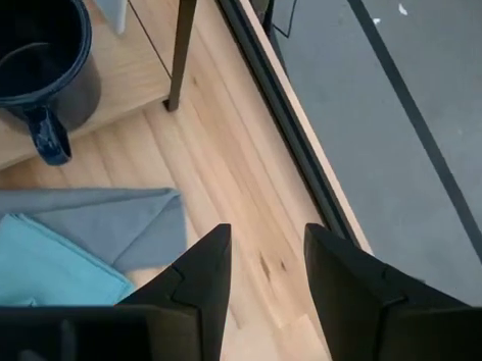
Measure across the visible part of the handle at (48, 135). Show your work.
True size ≈ 2.3 cm
Opposite edges: (33, 141), (65, 130)
Size in pixels = √((65 − 33)² + (141 − 130)²) = 34 px
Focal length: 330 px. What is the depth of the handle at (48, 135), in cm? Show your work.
Depth = focal length × true size / size in pixels = 330 × 2.3 / 34 = 22.3 cm
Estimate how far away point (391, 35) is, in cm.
156.5
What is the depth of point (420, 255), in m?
1.426
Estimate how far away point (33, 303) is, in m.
0.280
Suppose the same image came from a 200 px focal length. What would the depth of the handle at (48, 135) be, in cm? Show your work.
Depth = focal length × true size / size in pixels = 200 × 2.3 / 34 = 13.5 cm
